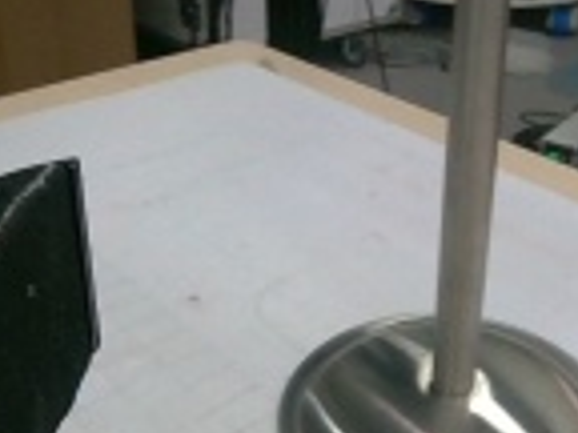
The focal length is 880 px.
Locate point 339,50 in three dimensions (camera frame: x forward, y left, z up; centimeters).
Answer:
(281.1, -16.7, 54.3)

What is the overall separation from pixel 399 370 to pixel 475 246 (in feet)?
0.32

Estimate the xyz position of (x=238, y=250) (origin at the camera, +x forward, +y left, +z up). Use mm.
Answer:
(512, 28, -19)

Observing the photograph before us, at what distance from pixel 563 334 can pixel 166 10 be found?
2.30 metres

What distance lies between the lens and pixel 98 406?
399 millimetres

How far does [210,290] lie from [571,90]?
89.47 inches

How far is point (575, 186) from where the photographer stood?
1.871 ft

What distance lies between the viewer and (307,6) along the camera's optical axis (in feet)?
5.24

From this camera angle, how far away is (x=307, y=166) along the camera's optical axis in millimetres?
610

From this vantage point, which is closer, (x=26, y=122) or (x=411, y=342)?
(x=411, y=342)

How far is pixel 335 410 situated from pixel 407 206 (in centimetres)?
20.1

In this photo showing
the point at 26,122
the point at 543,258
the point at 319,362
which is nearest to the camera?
the point at 319,362

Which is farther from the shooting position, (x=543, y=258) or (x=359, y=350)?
(x=543, y=258)

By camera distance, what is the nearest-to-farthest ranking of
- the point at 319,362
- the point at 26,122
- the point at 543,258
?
the point at 319,362 → the point at 543,258 → the point at 26,122

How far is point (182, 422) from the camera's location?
0.39 meters

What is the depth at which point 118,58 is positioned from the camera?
7.402 ft

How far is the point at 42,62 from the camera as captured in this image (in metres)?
2.14

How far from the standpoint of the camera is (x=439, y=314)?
1.157 feet

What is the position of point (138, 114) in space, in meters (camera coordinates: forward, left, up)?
(0.702, 0.119, 0.082)

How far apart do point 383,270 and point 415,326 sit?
0.06 meters

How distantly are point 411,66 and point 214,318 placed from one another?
2.41 metres

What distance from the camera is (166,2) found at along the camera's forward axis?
2560 millimetres
